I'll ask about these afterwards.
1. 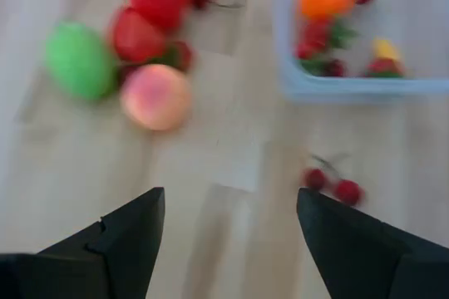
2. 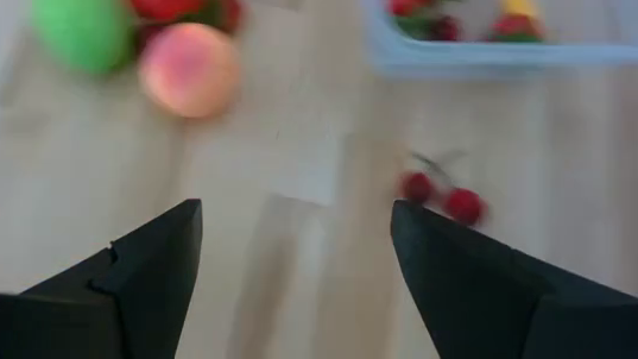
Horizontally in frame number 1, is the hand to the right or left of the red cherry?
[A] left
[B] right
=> [A] left
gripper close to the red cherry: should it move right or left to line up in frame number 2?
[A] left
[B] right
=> [B] right
